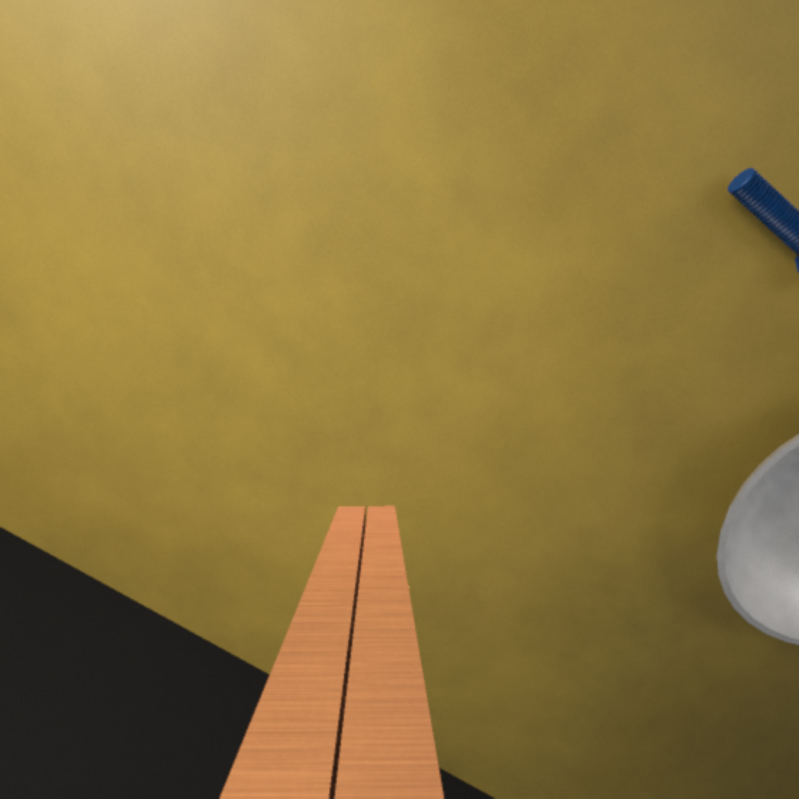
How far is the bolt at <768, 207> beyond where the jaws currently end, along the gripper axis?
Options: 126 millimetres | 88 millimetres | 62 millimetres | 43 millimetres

88 millimetres

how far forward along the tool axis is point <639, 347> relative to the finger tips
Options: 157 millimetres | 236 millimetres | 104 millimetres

104 millimetres

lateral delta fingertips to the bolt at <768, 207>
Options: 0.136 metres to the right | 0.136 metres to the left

0.136 metres to the right

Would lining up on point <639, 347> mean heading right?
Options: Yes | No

Yes

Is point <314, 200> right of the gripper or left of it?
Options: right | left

left

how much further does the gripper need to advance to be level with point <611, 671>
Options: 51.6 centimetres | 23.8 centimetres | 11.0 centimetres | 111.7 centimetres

11.0 centimetres

